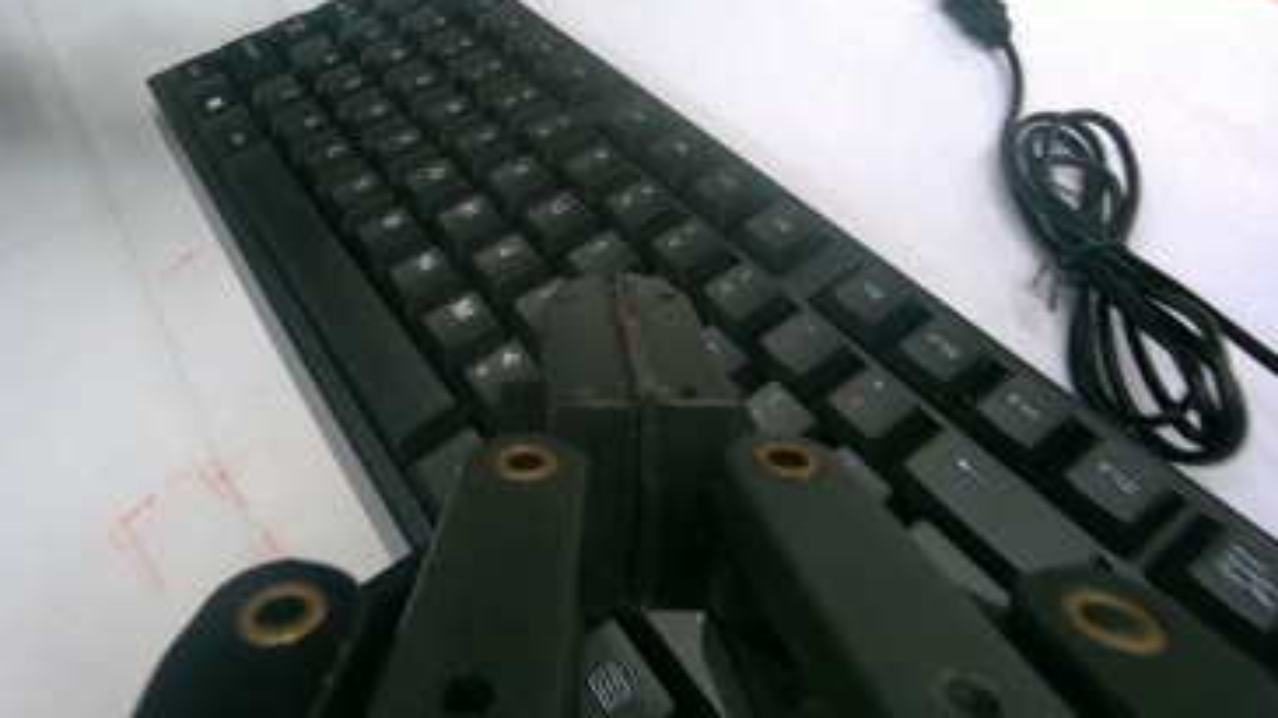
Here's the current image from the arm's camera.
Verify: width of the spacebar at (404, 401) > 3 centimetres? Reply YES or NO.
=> NO
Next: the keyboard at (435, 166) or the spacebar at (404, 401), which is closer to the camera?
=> the spacebar
